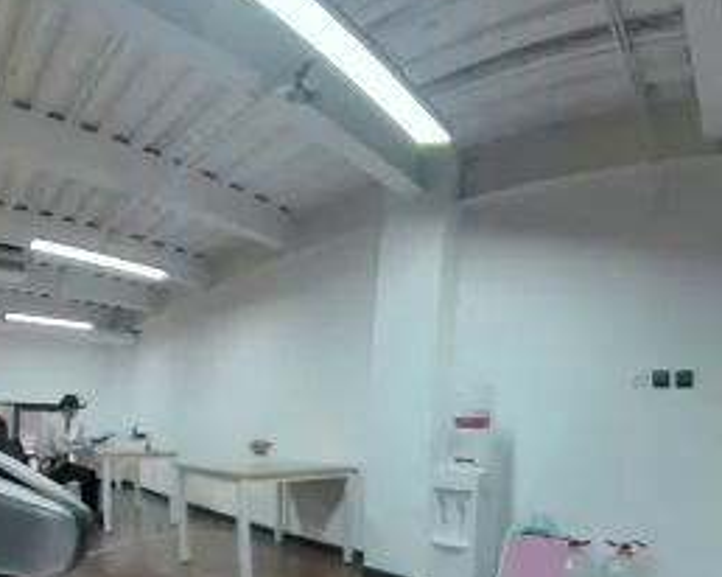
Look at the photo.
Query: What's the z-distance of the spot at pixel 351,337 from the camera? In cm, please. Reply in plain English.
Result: The z-distance from the camera to the spot at pixel 351,337 is 333cm.
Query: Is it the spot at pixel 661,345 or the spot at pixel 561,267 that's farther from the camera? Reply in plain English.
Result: From the camera's viewpoint, the farther of the spot at pixel 661,345 and the spot at pixel 561,267 is the spot at pixel 561,267.
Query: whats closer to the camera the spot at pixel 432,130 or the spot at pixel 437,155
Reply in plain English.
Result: Between the spot at pixel 432,130 and the spot at pixel 437,155, the one closer to the camera is the spot at pixel 432,130.
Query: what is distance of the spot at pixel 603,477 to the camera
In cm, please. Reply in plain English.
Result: The depth of the spot at pixel 603,477 is 177cm.
